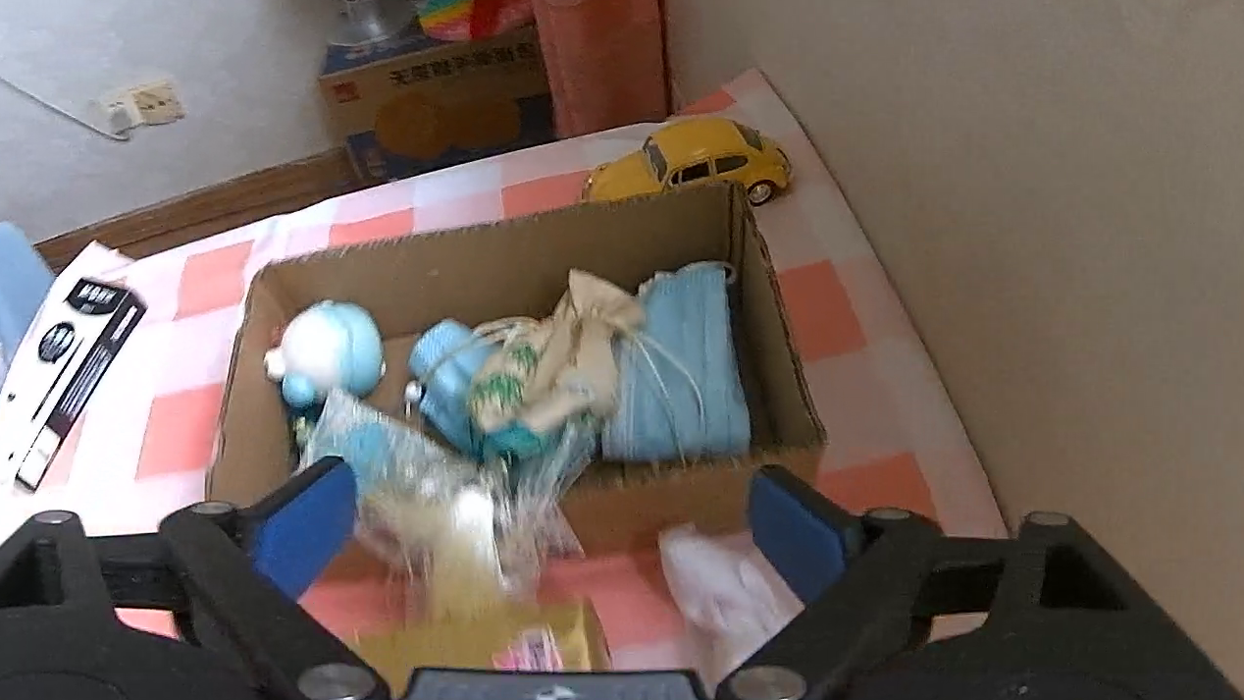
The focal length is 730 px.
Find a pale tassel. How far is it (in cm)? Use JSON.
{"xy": [463, 505], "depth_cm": 22.7}
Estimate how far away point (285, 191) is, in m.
1.379
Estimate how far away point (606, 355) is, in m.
0.258
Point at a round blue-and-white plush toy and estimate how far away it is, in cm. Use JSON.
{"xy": [331, 352], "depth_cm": 31.5}
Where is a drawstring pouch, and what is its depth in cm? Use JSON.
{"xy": [571, 362], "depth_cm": 25.9}
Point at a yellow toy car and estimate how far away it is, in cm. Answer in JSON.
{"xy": [694, 161], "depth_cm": 37.4}
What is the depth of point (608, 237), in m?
0.326
